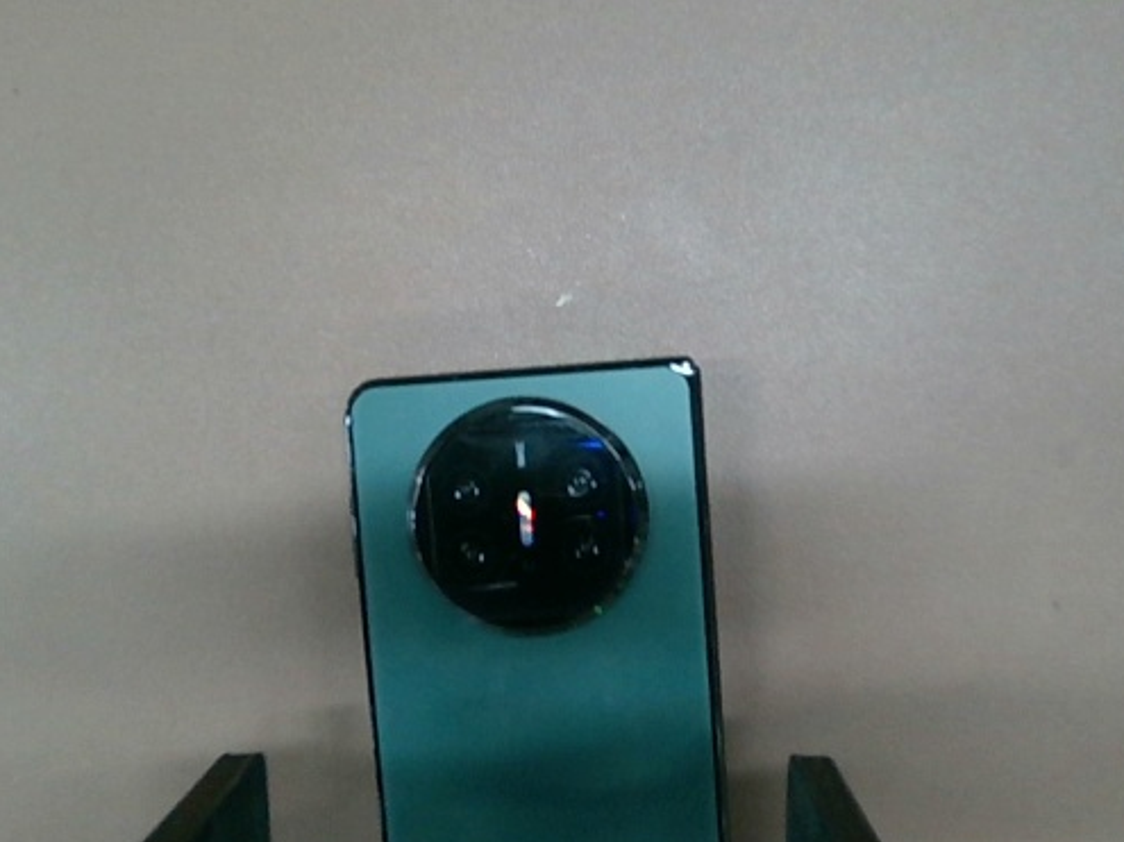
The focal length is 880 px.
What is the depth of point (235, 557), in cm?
18.6
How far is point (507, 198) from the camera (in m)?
0.182
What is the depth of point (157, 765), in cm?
18.9
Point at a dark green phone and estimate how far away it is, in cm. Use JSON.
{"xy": [527, 511], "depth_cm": 16.8}
